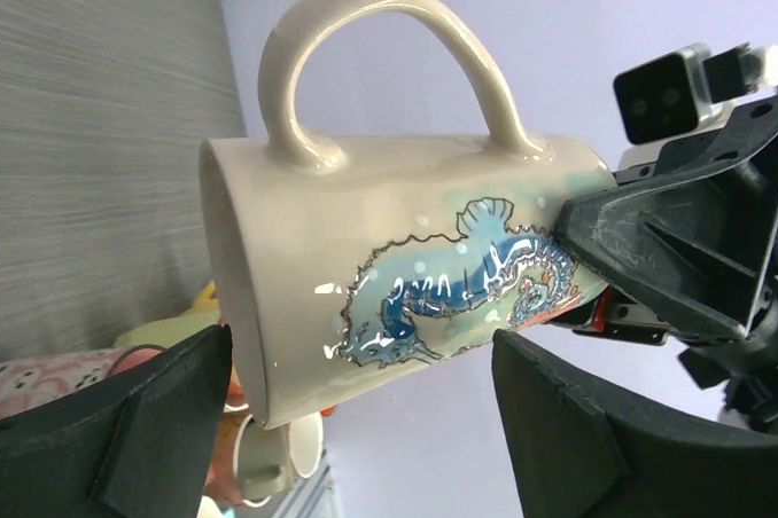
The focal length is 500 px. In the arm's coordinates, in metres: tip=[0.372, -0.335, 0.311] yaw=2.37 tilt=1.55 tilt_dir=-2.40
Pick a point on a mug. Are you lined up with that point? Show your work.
Mug: pixel (387, 254)
Spot straight below the gripper: (360, 337)
Error right in the picture ≈ -0.023 m (measured parallel to the ground, though from here the point appears right of the landing spot)
Error up in the picture ≈ 0.010 m
Picture right, in the arm's axes = (cos(yaw), sin(yaw)) = (cos(2.37), sin(2.37)) = (-0.717, 0.697)
Picture up, in the arm's axes = (-sin(yaw), cos(yaw)) = (-0.697, -0.717)
Move = error right · picture right + error up · picture up = -0.023 · (-0.717, 0.697) + 0.010 · (-0.697, -0.717) = (0.010, -0.023) m
Goal = tip + move = (0.372, -0.335) + (0.010, -0.023) = (0.382, -0.358) m
Length of the move = √(0.010² + (-0.023)²) = 0.025 m
Lined up (within 0.02 m)? 0.025 ≥ 0.02, so no
